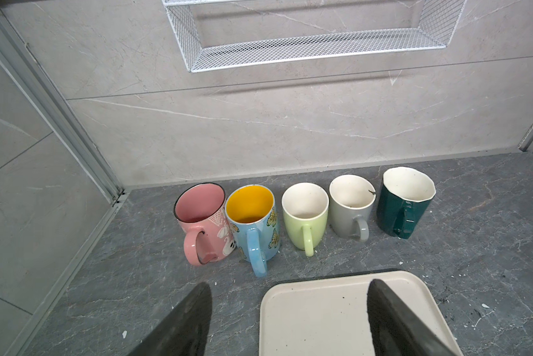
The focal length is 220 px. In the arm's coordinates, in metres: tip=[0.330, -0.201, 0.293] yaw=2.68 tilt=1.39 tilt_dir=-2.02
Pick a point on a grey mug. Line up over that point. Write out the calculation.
Grey mug: at (352, 190)
Going straight down, the gripper lands: below the picture
Offset right in the picture ≈ 0.120 m
Offset up in the picture ≈ 0.269 m
Picture right, in the arm's axes = (cos(yaw), sin(yaw)) = (cos(2.68), sin(2.68)) = (-0.895, 0.445)
Picture up, in the arm's axes = (-sin(yaw), cos(yaw)) = (-0.445, -0.895)
Move = offset right × picture right + offset up × picture up = 0.120 × (-0.895, 0.445) + 0.269 × (-0.445, -0.895) = (-0.227, -0.187) m
New position = tip + move = (0.330, -0.201) + (-0.227, -0.187) = (0.103, -0.388) m
Length of the move = √((-0.227)² + (-0.187)²) = 0.294 m
Lined up before moving (within 0.02 m)? 0.294 ≥ 0.02, so no
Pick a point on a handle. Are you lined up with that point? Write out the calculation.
Handle: at (256, 256)
Going straight down, the gripper lands: below the picture
Offset right in the picture ≈ -0.053 m
Offset up in the picture ≈ 0.140 m
Picture right, in the arm's axes = (cos(yaw), sin(yaw)) = (cos(2.68), sin(2.68)) = (-0.895, 0.445)
Picture up, in the arm's axes = (-sin(yaw), cos(yaw)) = (-0.445, -0.895)
Move = offset right × picture right + offset up × picture up = -0.053 × (-0.895, 0.445) + 0.140 × (-0.445, -0.895) = (-0.015, -0.149) m
New position = tip + move = (0.330, -0.201) + (-0.015, -0.149) = (0.315, -0.350) m
Length of the move = √((-0.015)² + (-0.149)²) = 0.150 m
Lined up (within 0.02 m)? 0.150 ≥ 0.02, so no
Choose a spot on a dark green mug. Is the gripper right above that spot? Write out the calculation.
Dark green mug: at (408, 187)
Going straight down, the gripper lands: below the picture
Offset right in the picture ≈ 0.224 m
Offset up in the picture ≈ 0.264 m
Picture right, in the arm's axes = (cos(yaw), sin(yaw)) = (cos(2.68), sin(2.68)) = (-0.895, 0.445)
Picture up, in the arm's axes = (-sin(yaw), cos(yaw)) = (-0.445, -0.895)
Move = offset right × picture right + offset up × picture up = 0.224 × (-0.895, 0.445) + 0.264 × (-0.445, -0.895) = (-0.318, -0.137) m
New position = tip + move = (0.330, -0.201) + (-0.318, -0.137) = (0.012, -0.338) m
Length of the move = √((-0.318)² + (-0.137)²) = 0.346 m
Lined up (within 0.02 m)? 0.346 ≥ 0.02, so no
